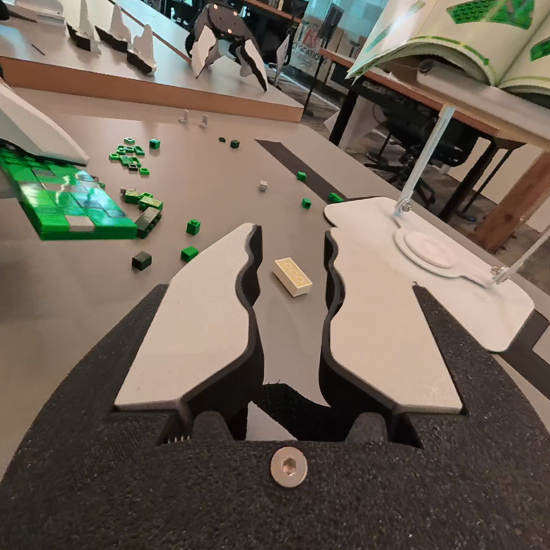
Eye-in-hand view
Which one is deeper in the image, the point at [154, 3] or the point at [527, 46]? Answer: the point at [154, 3]
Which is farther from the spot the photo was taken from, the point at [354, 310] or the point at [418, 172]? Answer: the point at [418, 172]
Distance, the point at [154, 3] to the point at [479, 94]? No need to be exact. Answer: 538 centimetres
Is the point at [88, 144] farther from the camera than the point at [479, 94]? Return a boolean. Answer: true
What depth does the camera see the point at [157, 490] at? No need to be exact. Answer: 5 centimetres
